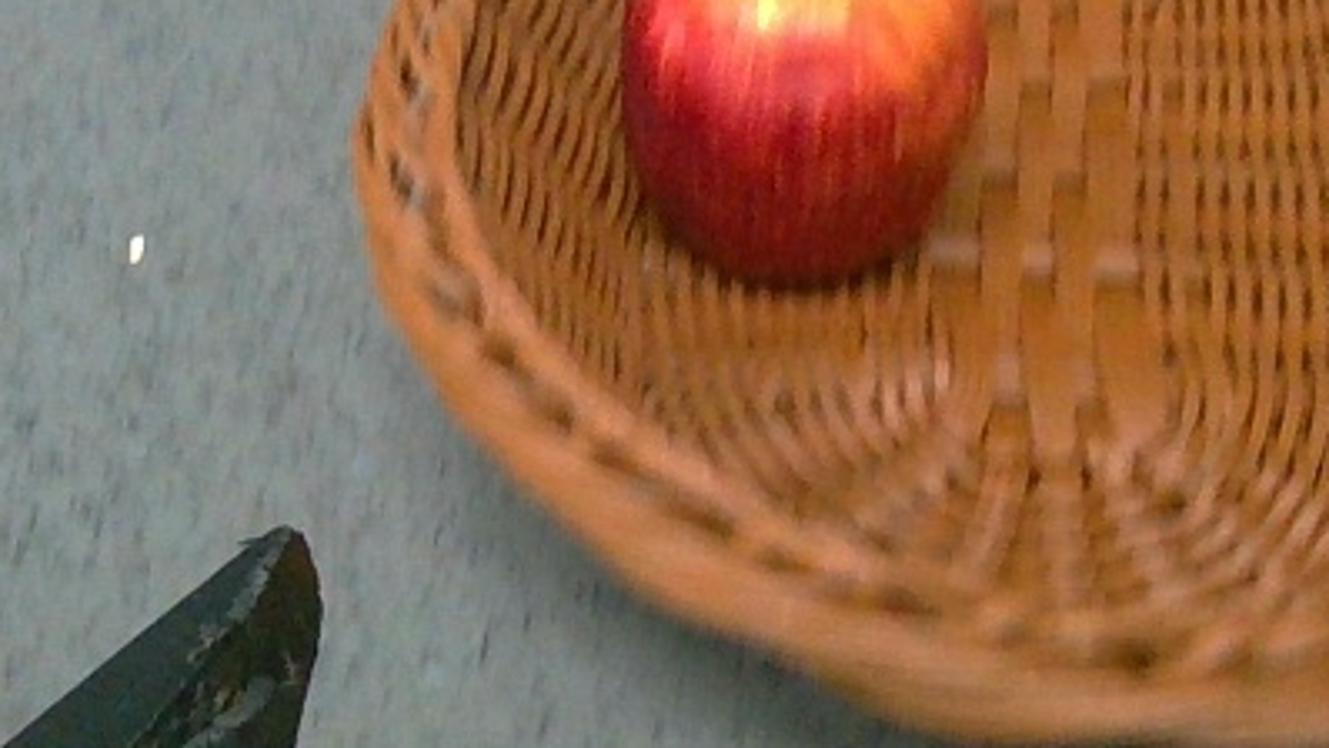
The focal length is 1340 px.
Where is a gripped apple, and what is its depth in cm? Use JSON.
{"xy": [803, 35], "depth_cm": 22.6}
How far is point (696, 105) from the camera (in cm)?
23.1
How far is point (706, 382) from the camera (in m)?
0.243
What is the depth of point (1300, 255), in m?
0.272
